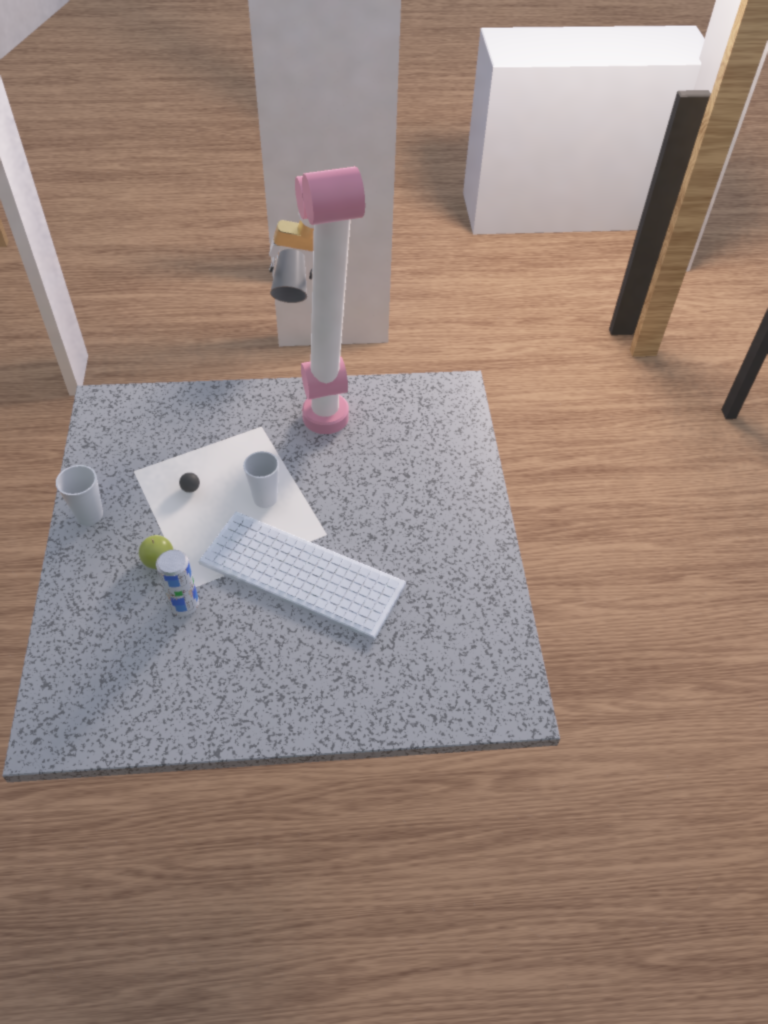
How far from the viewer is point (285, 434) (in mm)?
1833

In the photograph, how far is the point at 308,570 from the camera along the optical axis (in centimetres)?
160.3

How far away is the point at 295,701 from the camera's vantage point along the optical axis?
1.462 m

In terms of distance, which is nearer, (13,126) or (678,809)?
(678,809)

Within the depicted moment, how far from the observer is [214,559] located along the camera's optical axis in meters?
1.616

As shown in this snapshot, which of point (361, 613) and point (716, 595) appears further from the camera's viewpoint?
point (716, 595)

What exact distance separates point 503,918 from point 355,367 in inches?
73.44

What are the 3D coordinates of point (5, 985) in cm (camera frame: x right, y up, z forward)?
(-81.7, -102.2, 191.1)

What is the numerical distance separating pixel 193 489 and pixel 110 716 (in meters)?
0.470

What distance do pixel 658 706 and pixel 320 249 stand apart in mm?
1572

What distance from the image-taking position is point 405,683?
1487 mm

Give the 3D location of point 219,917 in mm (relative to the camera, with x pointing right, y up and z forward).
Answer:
(-373, -919, 2007)

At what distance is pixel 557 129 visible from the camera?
130.75 inches

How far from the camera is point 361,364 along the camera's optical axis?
124.20 inches

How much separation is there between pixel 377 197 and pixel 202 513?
1482 mm

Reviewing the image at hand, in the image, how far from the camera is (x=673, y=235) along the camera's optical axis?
9.225 ft

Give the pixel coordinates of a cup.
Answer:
(85, 501)
